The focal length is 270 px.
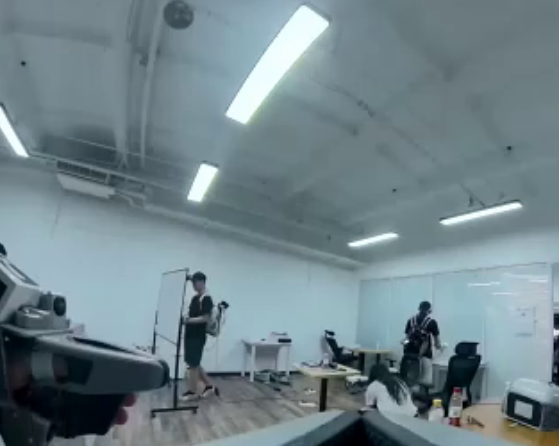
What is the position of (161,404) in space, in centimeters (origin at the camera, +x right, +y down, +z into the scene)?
(-168.5, 222.0, 306.5)

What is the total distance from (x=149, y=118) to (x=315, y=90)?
7.934 ft

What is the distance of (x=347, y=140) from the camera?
3854 millimetres

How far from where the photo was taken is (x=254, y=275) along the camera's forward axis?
5725 millimetres

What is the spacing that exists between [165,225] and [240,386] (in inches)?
127.99

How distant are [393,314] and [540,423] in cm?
488.0

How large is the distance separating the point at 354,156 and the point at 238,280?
3315mm

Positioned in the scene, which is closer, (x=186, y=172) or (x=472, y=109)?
(x=472, y=109)

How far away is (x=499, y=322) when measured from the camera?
3.13 meters

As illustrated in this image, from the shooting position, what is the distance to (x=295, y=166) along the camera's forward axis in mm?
4723

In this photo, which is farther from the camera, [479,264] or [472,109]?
[479,264]

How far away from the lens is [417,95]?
279.1cm

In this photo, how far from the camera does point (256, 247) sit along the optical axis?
593.5 centimetres

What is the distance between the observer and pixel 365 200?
5.34 m

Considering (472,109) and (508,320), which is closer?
(472,109)

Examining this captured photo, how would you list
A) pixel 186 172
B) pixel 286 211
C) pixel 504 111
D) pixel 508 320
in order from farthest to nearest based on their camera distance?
1. pixel 286 211
2. pixel 186 172
3. pixel 508 320
4. pixel 504 111

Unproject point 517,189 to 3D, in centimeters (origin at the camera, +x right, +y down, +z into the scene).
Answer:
(376.5, -74.7, 331.7)

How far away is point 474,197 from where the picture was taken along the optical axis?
2962mm

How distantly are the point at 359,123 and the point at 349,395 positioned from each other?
171.90 inches

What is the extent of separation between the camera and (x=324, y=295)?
6204mm

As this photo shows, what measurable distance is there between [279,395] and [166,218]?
3818 millimetres

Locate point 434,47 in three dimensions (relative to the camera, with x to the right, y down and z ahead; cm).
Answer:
(136.5, -182.3, 220.1)

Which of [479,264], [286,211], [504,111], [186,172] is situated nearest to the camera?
[504,111]
